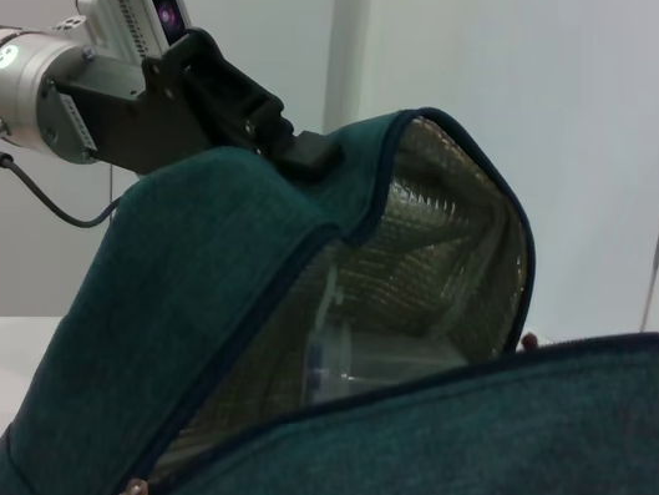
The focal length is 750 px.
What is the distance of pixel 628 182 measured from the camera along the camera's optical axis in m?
0.56

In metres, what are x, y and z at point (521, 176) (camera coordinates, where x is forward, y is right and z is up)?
(0.676, 0.171, 0.063)

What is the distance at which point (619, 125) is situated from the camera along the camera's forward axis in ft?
1.84

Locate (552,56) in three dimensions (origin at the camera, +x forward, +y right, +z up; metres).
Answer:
(0.631, 0.185, 0.158)

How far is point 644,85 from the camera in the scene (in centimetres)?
53.8

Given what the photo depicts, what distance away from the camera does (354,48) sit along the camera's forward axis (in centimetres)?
103.3

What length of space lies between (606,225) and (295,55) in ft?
2.37

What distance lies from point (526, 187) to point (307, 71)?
1.996ft

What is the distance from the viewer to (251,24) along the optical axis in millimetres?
1181

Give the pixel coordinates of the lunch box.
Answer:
(350, 363)

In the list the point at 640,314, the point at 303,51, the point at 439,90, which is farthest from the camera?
the point at 303,51

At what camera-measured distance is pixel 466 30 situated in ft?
2.49

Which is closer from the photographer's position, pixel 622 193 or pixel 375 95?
pixel 622 193

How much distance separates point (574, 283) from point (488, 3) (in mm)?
284

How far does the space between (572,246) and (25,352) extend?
44.7 centimetres

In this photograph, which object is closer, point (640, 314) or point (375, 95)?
point (640, 314)

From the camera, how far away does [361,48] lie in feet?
3.32

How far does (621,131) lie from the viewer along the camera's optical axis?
0.56 metres
